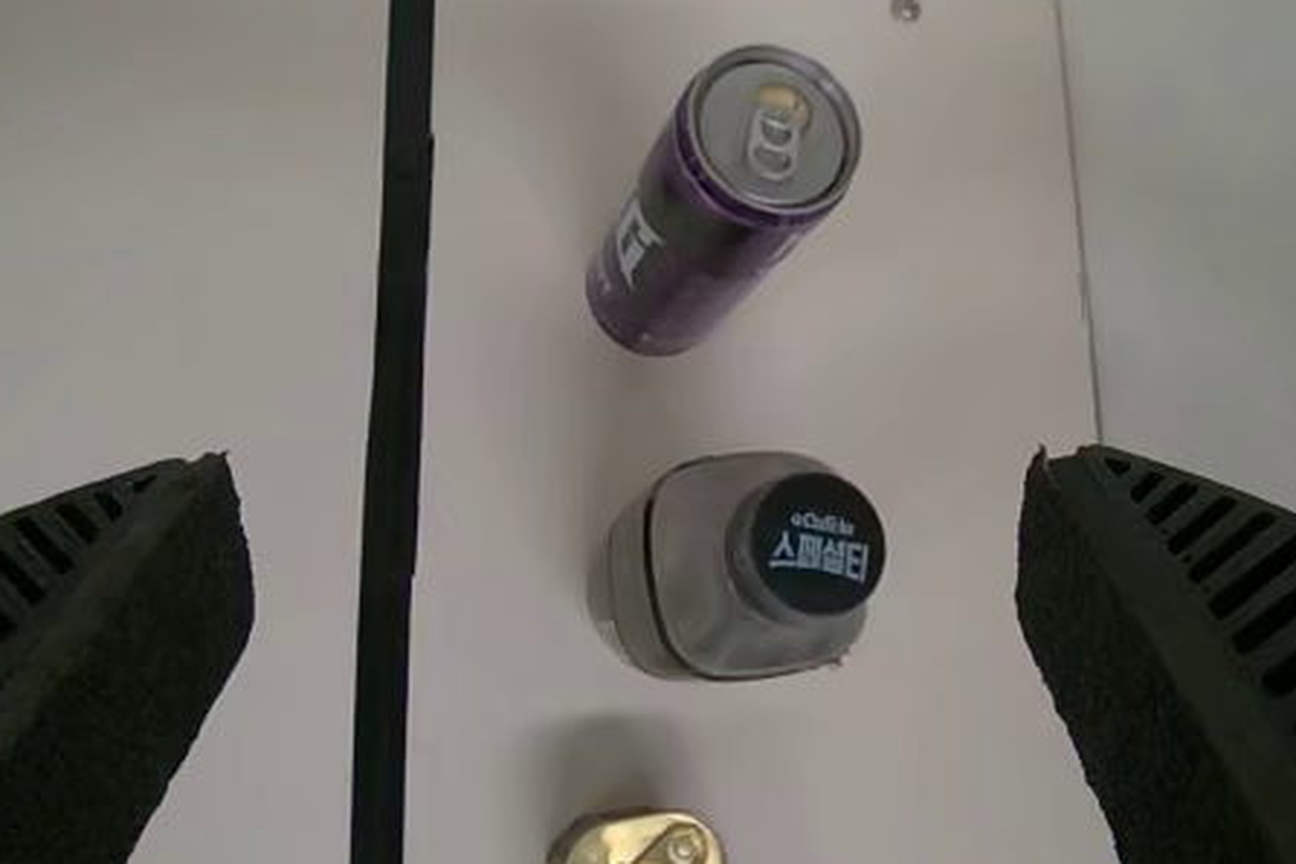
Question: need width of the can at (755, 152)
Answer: Looks like 5.1 cm.

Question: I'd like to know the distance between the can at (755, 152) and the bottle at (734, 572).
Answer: The distance is about 12.2 cm.

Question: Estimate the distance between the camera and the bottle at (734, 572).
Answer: I'd say 30.1 cm.

